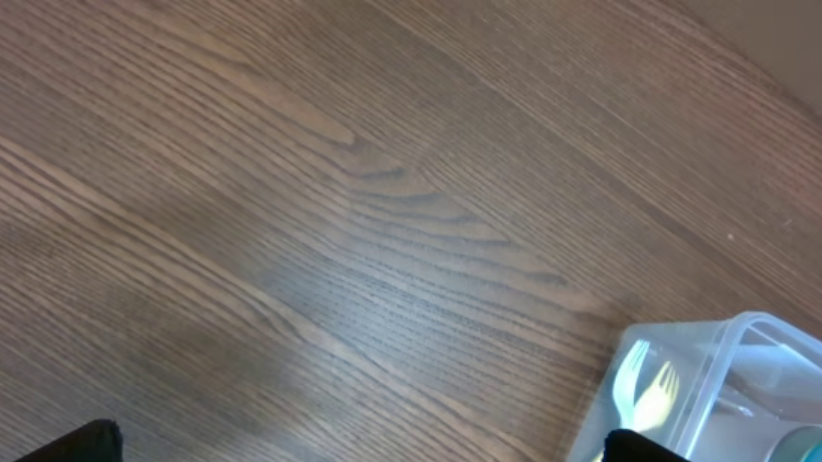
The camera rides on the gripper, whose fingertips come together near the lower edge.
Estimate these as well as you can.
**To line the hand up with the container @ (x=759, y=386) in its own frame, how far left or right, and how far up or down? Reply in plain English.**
Aligning the claw with the container @ (x=759, y=386) in the gripper's frame takes 0.30 meters to the right and 0.16 meters down.

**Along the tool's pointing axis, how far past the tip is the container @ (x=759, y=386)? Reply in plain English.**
In the pointing direction, the distance still to close between the jaws and the container @ (x=759, y=386) is 0.22 meters.

